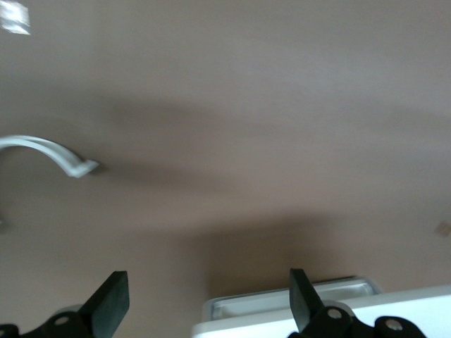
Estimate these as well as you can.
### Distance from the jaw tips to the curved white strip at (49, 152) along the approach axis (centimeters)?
19.3 cm

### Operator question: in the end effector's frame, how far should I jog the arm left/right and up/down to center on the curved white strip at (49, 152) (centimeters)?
left: 22.0 cm, up: 7.1 cm

